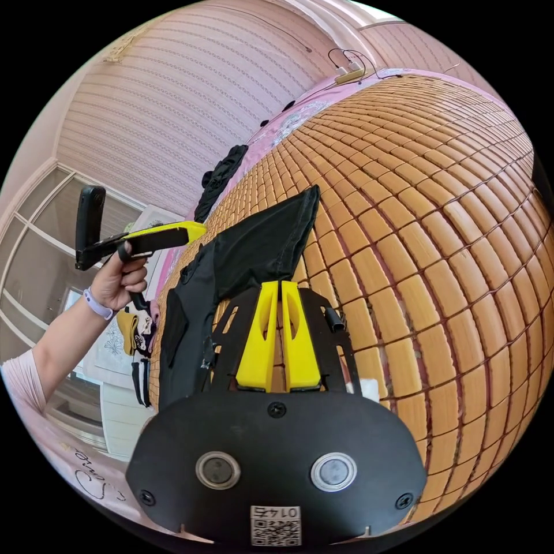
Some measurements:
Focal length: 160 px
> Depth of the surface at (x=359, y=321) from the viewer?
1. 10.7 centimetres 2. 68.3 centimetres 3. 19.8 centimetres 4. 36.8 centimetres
1
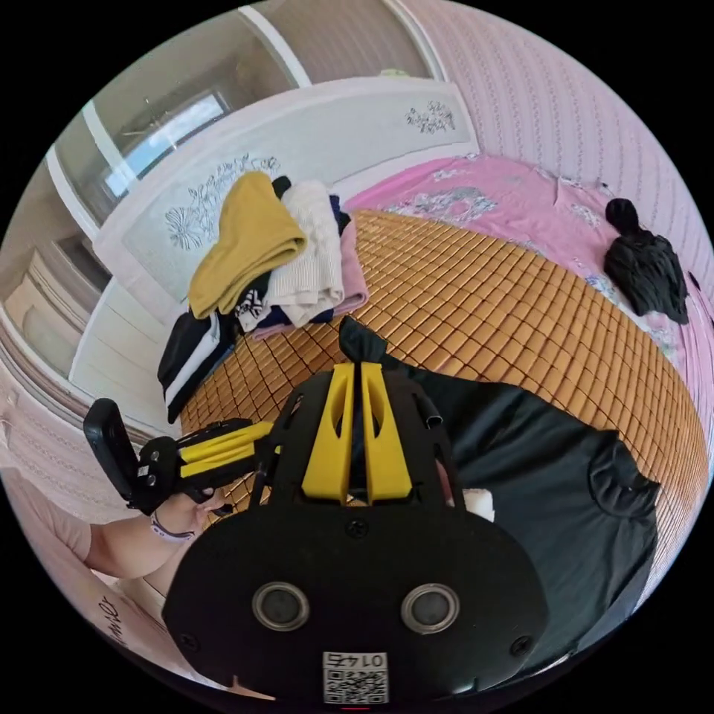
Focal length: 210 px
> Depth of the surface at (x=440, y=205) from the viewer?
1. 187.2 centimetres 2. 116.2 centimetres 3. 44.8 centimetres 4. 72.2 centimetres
3
